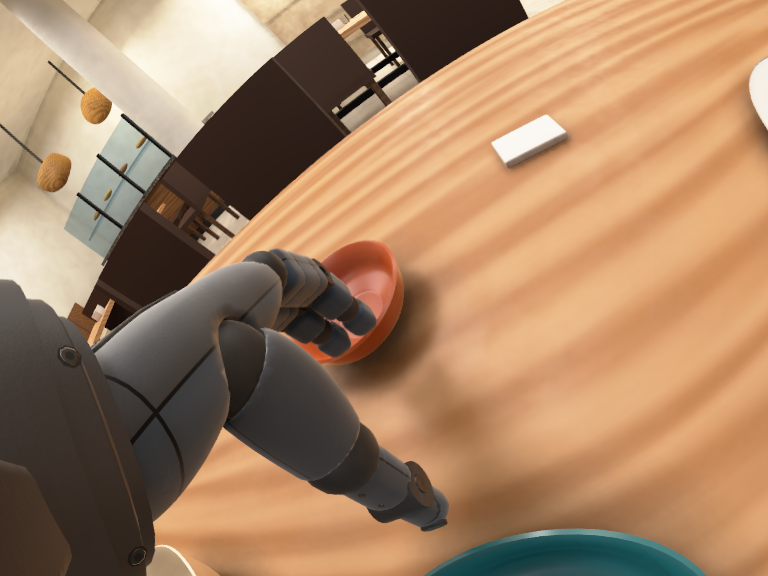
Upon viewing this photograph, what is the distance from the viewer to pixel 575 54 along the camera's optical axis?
0.927 ft

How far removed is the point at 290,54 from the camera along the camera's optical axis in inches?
61.09

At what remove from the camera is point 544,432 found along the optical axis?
0.144m

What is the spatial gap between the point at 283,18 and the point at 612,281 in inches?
192.04

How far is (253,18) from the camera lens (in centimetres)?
321.5

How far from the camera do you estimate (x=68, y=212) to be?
13.525ft

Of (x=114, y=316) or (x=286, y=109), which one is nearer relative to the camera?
(x=286, y=109)

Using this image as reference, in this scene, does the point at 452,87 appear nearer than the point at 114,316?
Yes

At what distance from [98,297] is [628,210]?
3.267 metres

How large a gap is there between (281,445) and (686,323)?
183 millimetres

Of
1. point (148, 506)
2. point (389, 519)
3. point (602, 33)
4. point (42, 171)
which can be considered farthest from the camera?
point (42, 171)

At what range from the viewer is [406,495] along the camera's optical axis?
9.0 centimetres

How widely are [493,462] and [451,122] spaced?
33.6 centimetres

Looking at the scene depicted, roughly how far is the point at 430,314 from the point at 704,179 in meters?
0.213

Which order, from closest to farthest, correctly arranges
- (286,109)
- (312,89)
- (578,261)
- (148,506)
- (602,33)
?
1. (148,506)
2. (578,261)
3. (602,33)
4. (286,109)
5. (312,89)

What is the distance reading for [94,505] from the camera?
0.076 ft

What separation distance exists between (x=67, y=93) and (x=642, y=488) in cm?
634.0

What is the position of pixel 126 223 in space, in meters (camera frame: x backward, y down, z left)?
(-3.627, -0.871, 3.476)

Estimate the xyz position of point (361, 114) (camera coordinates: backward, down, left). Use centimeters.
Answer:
(-279.1, -156.2, 20.3)

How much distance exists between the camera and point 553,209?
0.208 metres

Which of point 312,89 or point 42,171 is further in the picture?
point 42,171

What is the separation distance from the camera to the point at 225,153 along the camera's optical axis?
884 mm

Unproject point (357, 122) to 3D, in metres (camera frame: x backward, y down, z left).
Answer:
(-2.724, -1.442, 0.231)
